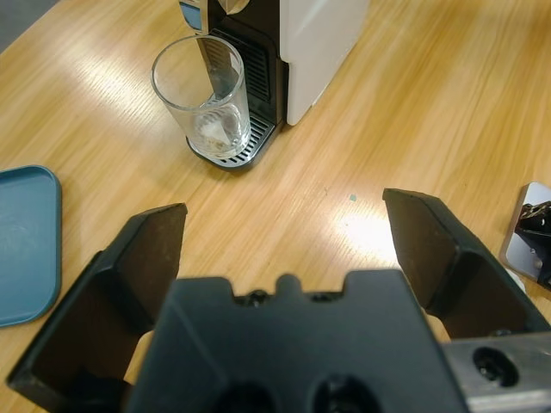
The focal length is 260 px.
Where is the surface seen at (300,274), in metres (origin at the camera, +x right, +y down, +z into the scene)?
(0.021, 0.054, 0.269)

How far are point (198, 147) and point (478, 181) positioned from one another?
323mm

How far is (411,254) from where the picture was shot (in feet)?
0.321

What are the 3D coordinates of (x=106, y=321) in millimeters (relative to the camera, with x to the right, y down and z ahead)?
(-51, 29, 75)

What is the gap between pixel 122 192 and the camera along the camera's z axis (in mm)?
287

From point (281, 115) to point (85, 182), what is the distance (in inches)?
9.19

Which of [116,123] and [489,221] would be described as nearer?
[489,221]

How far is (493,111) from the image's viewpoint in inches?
12.89

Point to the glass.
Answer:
(204,95)

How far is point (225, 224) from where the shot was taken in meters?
0.281

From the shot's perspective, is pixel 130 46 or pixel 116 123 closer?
pixel 116 123

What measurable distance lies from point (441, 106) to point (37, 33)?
0.573m

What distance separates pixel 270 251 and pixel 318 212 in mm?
70

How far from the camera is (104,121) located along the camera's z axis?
0.310 m

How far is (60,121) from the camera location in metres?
0.309

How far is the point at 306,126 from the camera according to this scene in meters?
0.316

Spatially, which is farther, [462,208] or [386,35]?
[386,35]

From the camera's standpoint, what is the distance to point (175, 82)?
22.9 cm
